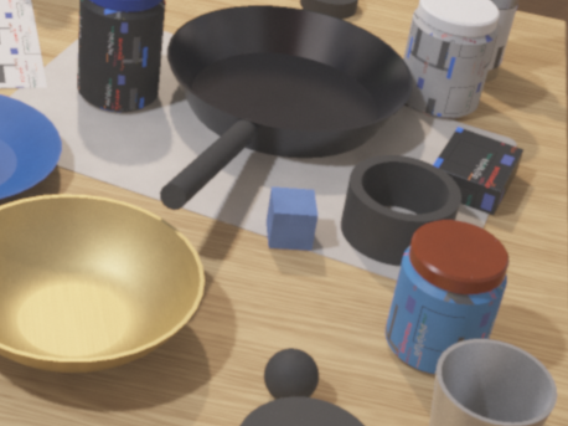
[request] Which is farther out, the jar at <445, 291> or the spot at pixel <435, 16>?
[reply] The spot at pixel <435, 16>
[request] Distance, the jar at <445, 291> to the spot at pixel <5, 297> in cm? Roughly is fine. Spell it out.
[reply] Thirty-three centimetres
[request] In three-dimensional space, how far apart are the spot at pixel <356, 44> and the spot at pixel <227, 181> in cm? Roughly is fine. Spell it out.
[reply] Twenty-six centimetres
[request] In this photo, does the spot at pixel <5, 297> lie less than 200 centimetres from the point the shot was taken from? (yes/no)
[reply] Yes
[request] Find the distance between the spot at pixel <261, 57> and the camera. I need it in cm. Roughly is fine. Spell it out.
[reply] One hundred twenty-four centimetres
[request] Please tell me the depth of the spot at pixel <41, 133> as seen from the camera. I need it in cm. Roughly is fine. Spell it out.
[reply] One hundred four centimetres
